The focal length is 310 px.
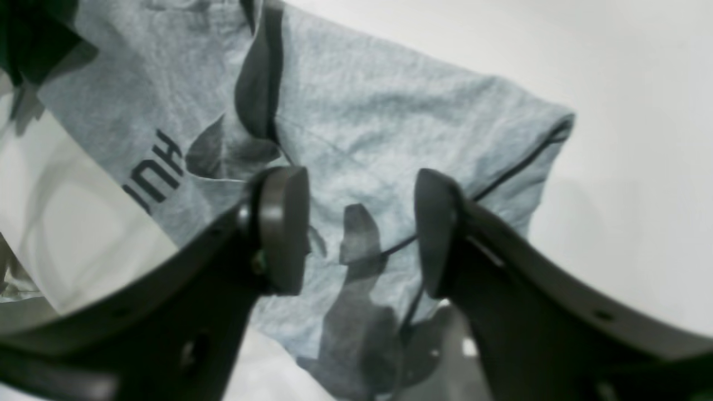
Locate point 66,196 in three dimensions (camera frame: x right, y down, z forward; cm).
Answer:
(-25.0, -0.3, 25.8)

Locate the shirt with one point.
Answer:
(390, 112)

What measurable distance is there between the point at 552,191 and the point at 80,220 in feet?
1.171

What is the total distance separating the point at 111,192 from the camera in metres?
0.247

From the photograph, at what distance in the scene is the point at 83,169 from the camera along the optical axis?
0.835ft

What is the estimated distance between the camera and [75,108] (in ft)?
0.779

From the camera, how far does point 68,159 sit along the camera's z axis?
0.846 feet

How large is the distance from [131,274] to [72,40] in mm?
198

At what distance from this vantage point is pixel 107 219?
24.7 cm

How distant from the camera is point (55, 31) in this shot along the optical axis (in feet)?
0.803

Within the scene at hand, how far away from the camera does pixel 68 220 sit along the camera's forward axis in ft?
0.841

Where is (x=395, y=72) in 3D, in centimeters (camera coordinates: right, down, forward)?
(2.1, -7.1, 16.9)

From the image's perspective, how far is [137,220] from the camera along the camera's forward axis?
0.240 m

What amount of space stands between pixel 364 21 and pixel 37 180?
0.312 metres
